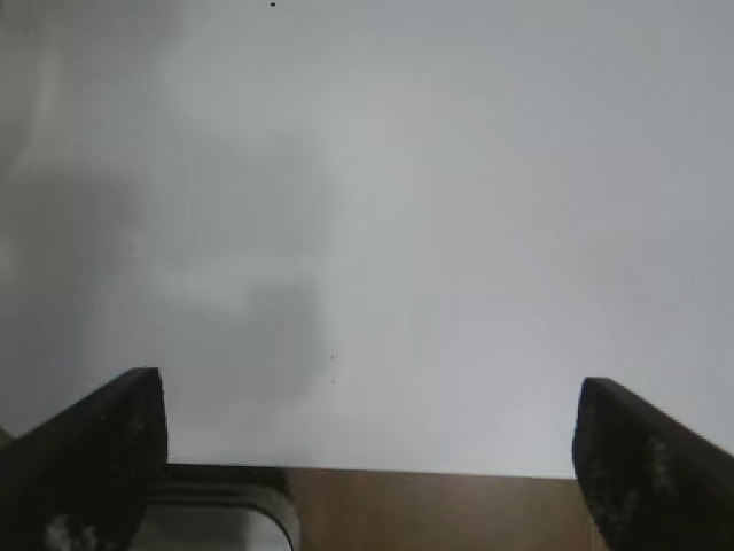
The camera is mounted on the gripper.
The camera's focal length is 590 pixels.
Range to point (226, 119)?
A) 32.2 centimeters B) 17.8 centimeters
A
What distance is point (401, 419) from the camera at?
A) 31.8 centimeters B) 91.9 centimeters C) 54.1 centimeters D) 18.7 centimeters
A
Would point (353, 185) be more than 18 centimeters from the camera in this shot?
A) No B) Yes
B
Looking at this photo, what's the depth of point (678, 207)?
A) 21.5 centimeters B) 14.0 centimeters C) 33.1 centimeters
C
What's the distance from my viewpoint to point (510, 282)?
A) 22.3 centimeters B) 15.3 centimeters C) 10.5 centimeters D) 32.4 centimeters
D
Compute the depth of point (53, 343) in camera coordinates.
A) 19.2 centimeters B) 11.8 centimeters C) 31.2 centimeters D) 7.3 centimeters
C
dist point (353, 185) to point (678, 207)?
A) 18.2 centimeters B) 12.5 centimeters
A
